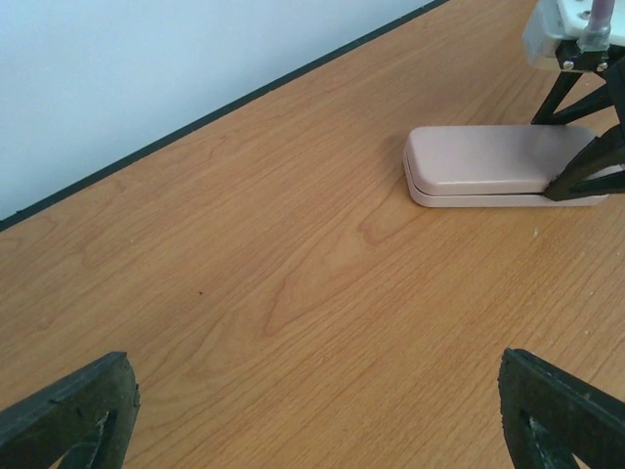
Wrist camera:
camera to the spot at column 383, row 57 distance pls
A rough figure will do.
~44 cm
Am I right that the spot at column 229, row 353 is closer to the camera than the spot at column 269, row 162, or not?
yes
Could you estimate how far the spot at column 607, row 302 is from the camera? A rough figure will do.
~27 cm
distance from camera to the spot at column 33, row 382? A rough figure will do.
~24 cm
